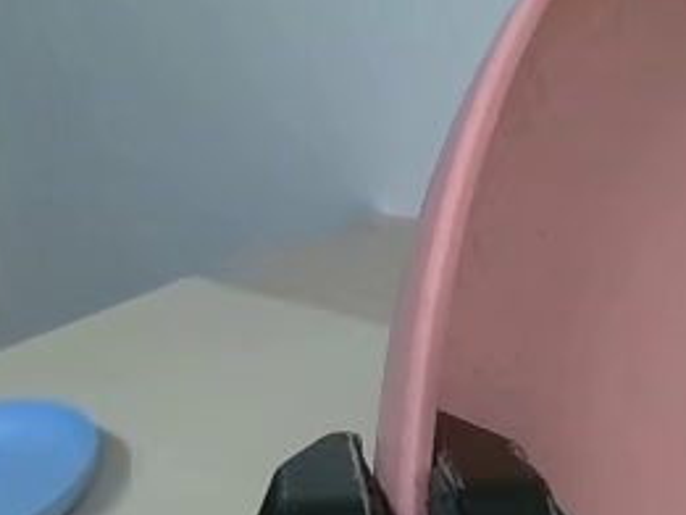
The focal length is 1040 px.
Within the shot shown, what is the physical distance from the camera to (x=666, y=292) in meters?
0.130

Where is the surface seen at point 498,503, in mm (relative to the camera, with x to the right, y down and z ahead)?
(11, 17, 73)

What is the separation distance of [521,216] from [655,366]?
1.13 inches

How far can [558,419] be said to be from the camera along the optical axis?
115 mm

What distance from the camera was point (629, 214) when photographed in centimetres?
12.8

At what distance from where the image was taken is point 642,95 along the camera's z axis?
0.128 m

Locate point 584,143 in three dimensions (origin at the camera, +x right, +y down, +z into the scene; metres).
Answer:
(0.027, -0.013, 0.121)

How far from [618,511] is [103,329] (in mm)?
715

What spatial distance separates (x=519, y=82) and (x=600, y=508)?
4.8 centimetres

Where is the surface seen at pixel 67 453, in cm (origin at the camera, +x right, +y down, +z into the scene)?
(-15.6, 11.0, 56.9)

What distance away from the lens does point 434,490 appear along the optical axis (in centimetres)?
7.7

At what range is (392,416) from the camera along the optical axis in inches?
3.22

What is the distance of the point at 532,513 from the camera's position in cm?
7.2

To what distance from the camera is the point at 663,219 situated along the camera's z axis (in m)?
0.132

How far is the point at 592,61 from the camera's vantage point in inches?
4.67
